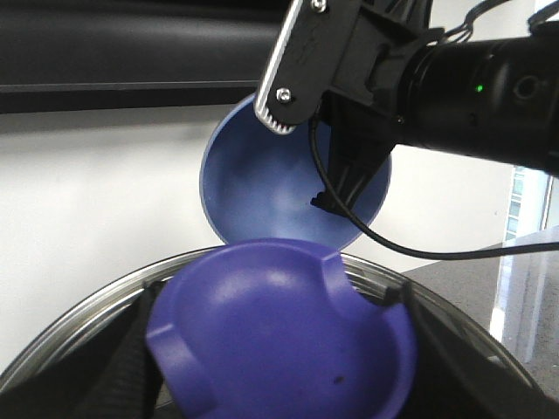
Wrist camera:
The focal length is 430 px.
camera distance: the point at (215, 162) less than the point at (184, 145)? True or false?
true
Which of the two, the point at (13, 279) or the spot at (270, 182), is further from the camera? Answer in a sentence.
Between the point at (13, 279) and the spot at (270, 182), the greater distance from the camera belongs to the point at (13, 279).
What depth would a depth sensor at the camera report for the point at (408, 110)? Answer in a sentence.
The camera is separated from the point at (408, 110) by 22.0 cm.
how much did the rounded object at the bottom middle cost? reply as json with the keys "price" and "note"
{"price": null, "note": "can't tell the price from a photo"}
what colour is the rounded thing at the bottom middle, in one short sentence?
it's a deep purplish blue.
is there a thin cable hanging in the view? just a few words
yes, a black one
